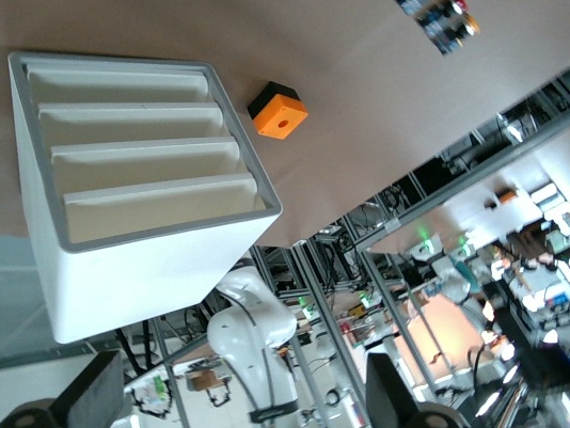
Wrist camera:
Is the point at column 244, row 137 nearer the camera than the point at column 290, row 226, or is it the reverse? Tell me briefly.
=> The point at column 244, row 137 is closer.
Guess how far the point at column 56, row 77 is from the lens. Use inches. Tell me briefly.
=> Somewhere near 21.1 inches.
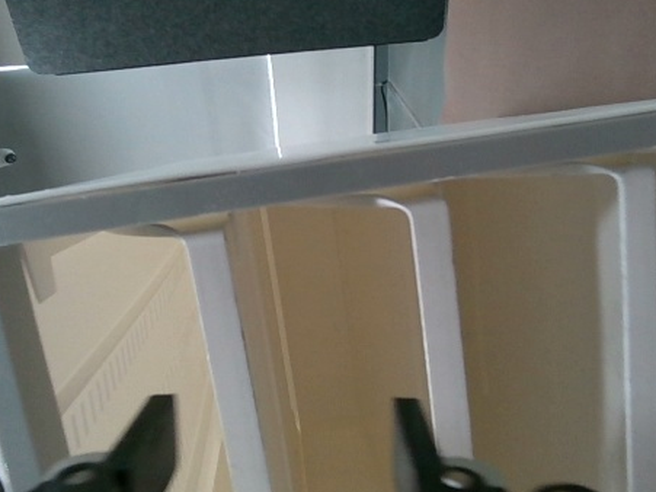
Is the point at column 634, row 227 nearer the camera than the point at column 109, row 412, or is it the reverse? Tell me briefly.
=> The point at column 634, row 227 is closer.
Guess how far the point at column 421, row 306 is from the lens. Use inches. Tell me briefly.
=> Somewhere near 7.0 inches.
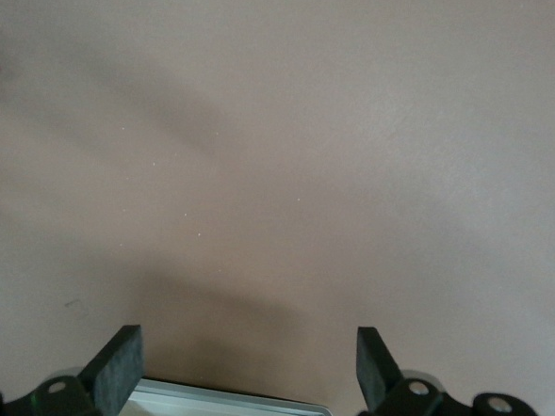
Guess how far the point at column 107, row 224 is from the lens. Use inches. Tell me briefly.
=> Somewhere near 14.8 inches.
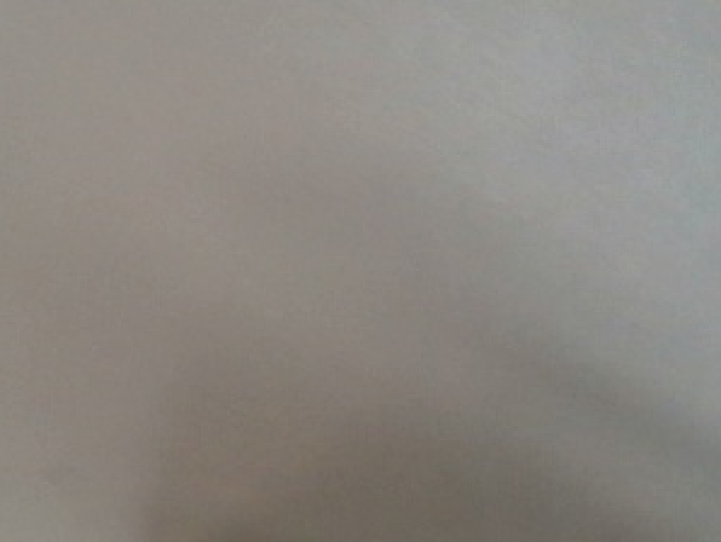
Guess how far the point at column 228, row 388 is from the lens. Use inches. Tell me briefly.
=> Somewhere near 23.6 inches.
